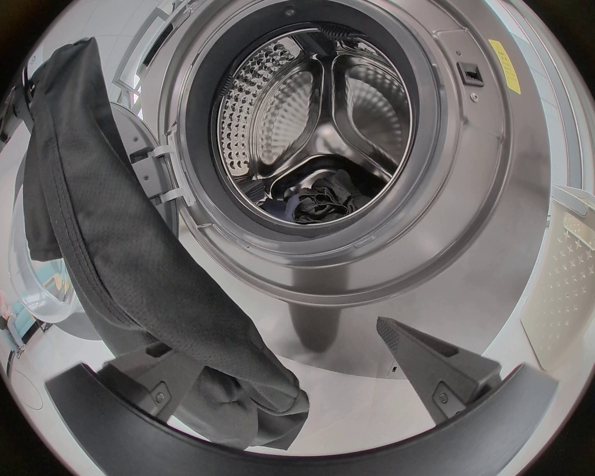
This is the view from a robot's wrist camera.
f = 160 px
What's the camera depth reading for point (206, 230)? [cm] Number only. 25.2
Next, the distance between point (206, 230) and point (294, 270). [cm] Number only. 16.7
What's the depth to point (352, 253)? [cm] Number only. 15.8
What is the depth value of point (309, 225)? [cm] Number only. 24.4
Range to point (294, 270)? [cm] Number only. 20.1
closer to camera: point (263, 242) or point (370, 217)? point (370, 217)
Estimate the true distance between point (370, 217) and point (352, 253). [cm] Number only. 4.0
